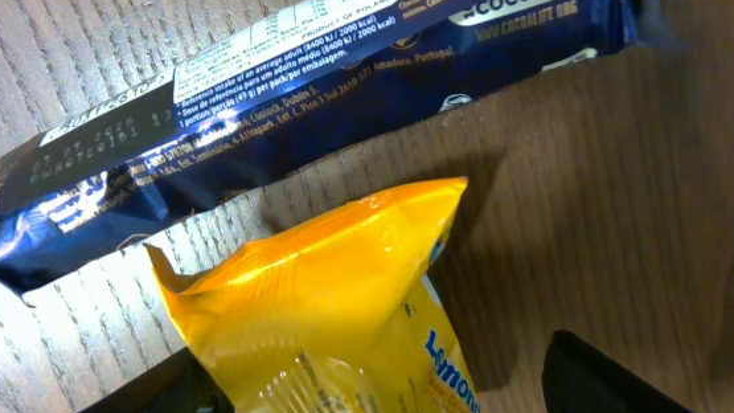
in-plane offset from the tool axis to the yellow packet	0.012 metres to the left / 0.021 metres up
